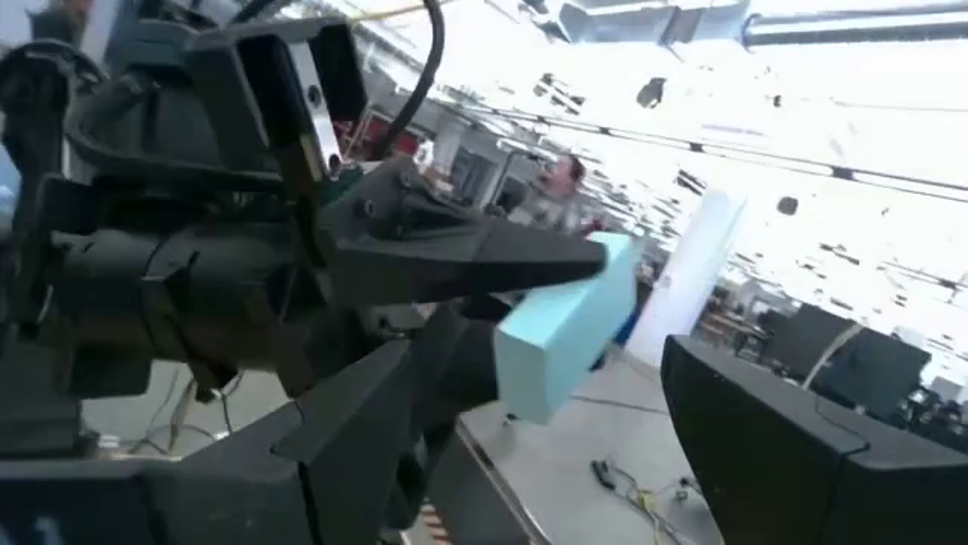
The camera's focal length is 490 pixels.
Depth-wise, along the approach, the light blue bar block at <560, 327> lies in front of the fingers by 2.7 centimetres.
